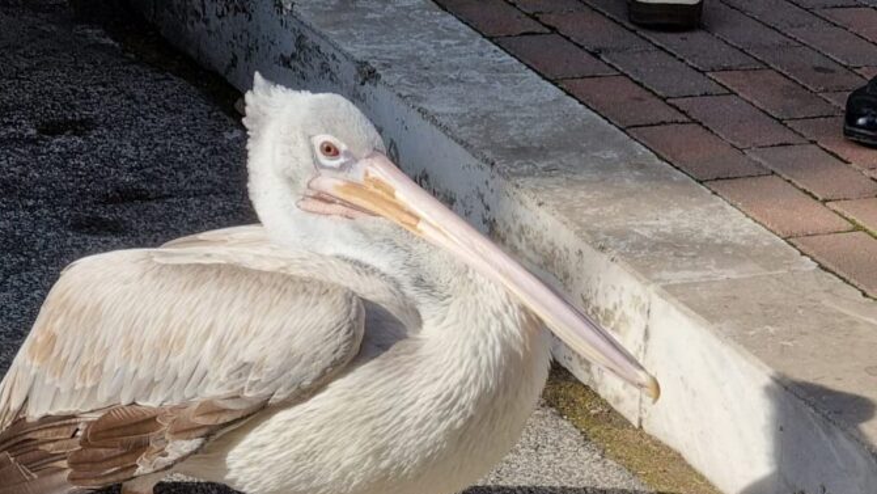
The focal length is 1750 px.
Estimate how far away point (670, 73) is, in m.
3.85
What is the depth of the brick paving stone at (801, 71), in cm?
390.8
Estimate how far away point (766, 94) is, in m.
3.77
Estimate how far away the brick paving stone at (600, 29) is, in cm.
407.8
